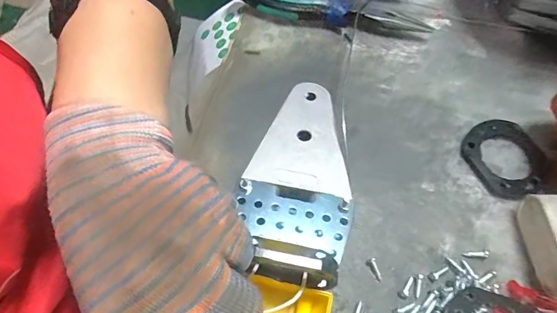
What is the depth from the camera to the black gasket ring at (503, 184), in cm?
27.2
